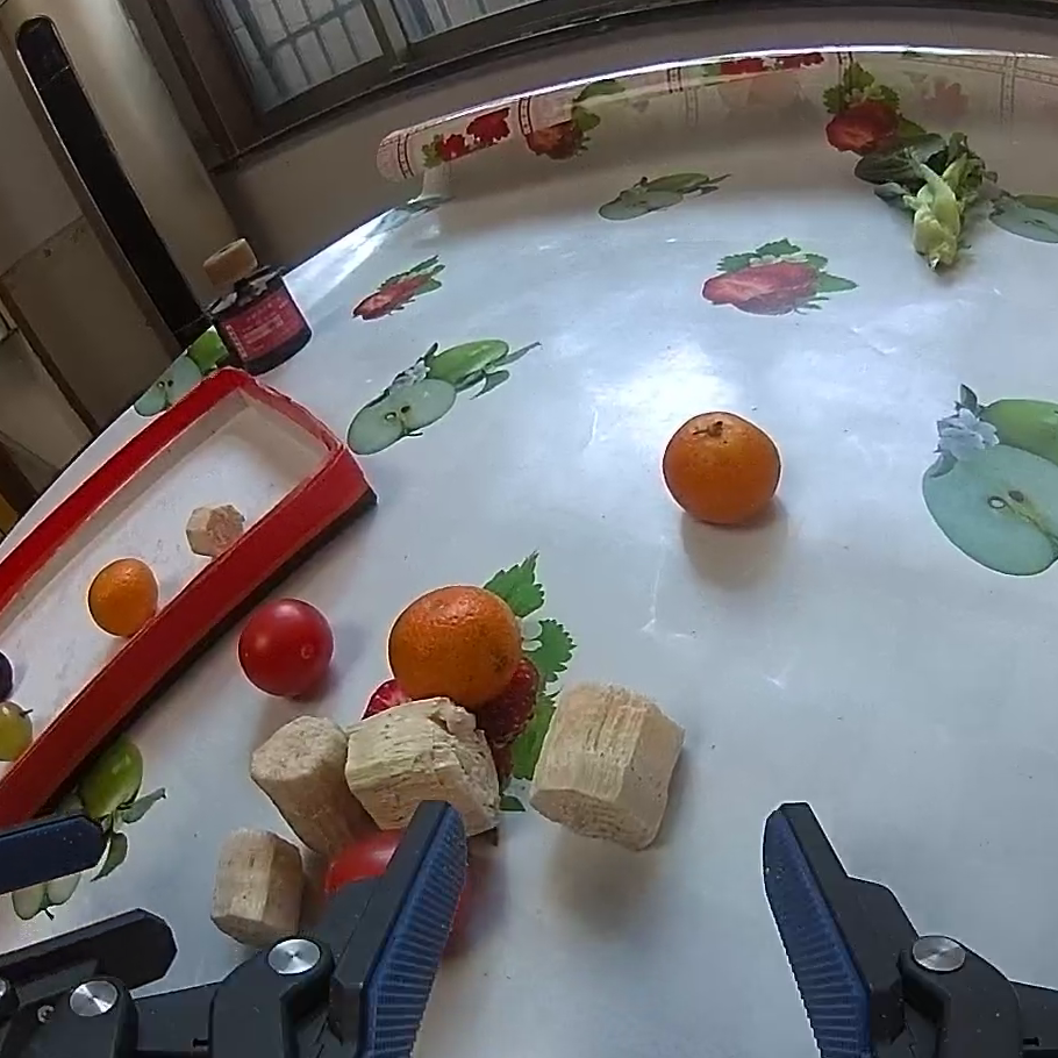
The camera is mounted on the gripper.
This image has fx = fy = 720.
Question: How far should the jaws open to grab the beige block at (613, 748), in millimetres? Leave out the unit.
Answer: 29

Question: Which is closer to where the photo was taken from, the red-rimmed tray or the beige block at (613, 748)?
Answer: beige block

Question: How far is the red-rimmed tray at (238, 443) from the beige block at (613, 748), in millimetres? Leave out the unit.
Answer: 321

